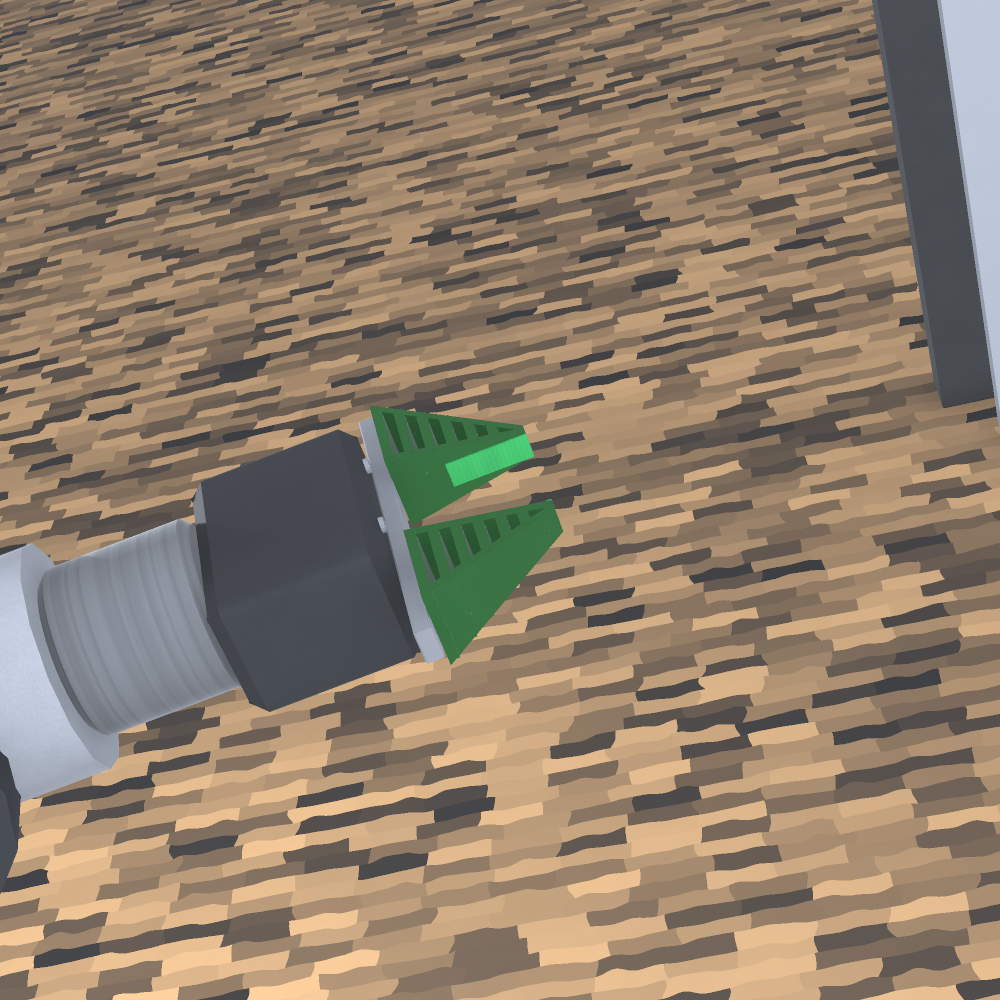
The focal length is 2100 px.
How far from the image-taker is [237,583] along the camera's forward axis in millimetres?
625

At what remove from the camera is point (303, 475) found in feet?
2.167

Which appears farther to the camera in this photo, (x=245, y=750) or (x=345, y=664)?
(x=245, y=750)

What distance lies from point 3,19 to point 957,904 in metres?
3.505

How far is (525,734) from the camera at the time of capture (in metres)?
2.230

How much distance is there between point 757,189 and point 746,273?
0.248 metres

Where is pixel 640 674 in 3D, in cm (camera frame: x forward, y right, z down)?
(226.3, 15.2, 18.8)

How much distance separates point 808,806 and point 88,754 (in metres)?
1.476

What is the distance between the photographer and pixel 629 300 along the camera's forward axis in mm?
2936

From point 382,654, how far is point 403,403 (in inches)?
87.98

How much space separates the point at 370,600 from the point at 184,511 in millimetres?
2185

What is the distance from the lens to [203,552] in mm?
649

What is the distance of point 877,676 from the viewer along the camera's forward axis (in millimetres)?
2164

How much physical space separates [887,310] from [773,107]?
2.289 feet

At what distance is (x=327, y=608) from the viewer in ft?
2.044

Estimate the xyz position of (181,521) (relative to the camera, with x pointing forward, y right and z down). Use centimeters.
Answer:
(65.6, -10.0, 0.7)

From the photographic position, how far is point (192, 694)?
25.45 inches

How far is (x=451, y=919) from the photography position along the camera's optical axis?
2032mm

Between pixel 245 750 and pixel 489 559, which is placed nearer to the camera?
pixel 489 559

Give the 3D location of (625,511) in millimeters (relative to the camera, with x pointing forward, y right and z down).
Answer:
(2519, 151, 14)
